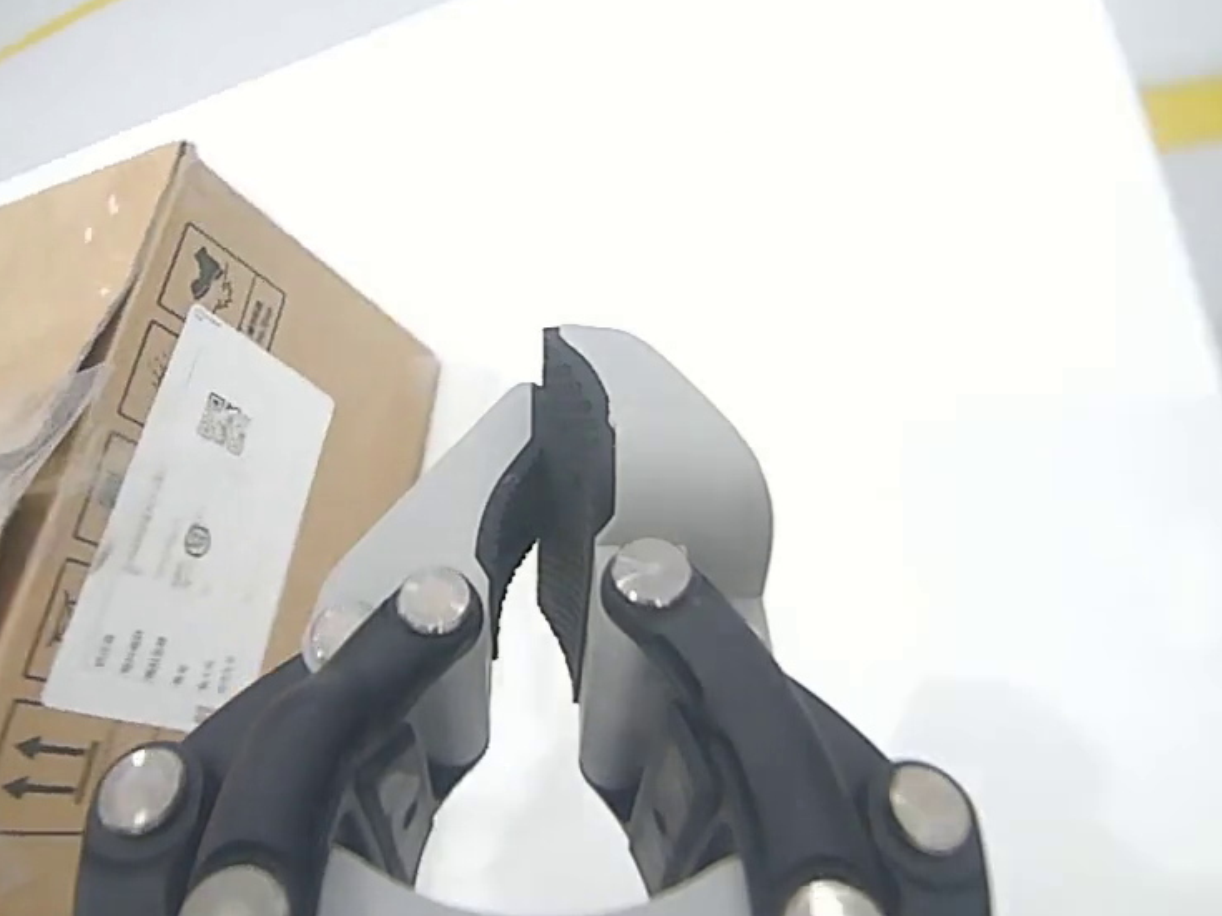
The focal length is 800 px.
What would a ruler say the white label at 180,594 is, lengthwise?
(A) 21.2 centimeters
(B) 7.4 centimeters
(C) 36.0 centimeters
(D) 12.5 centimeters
D
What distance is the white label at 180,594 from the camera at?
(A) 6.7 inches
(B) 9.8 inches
B
